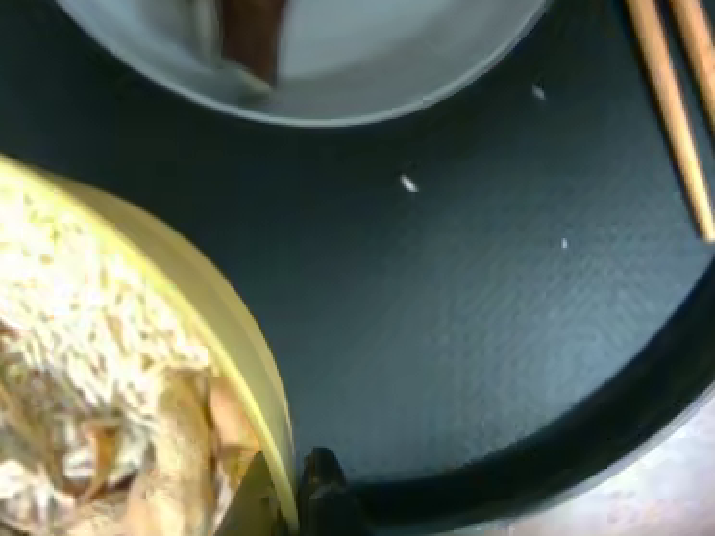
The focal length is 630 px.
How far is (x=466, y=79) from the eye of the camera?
207mm

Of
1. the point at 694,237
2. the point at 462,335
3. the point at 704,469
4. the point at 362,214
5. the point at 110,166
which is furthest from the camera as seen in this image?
the point at 704,469

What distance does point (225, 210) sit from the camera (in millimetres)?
206

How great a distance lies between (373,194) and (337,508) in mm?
159

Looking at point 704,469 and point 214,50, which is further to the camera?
point 704,469

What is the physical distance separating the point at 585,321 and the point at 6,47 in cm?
22.9

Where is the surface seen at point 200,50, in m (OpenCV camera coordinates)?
(-0.050, -0.069, 0.193)

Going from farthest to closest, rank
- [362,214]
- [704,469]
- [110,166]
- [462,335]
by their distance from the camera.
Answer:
[704,469], [462,335], [362,214], [110,166]

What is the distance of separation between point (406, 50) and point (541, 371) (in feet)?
0.442

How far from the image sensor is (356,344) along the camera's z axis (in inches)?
9.03

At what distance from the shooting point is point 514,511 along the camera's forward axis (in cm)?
23.9

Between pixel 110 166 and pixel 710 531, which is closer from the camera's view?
pixel 110 166

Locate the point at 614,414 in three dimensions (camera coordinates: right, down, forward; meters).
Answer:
(0.103, 0.059, 0.263)

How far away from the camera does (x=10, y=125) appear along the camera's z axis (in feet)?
0.590

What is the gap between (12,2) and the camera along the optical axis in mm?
175

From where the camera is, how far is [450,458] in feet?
0.817

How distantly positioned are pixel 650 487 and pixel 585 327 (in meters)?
0.088

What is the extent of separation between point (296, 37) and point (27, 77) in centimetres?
8.5

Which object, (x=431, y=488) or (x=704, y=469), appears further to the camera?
(x=704, y=469)

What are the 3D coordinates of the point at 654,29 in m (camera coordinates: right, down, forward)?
(0.110, -0.089, 0.242)

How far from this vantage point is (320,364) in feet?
0.742

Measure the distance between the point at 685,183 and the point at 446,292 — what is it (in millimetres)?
109

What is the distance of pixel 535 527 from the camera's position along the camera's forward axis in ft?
0.894
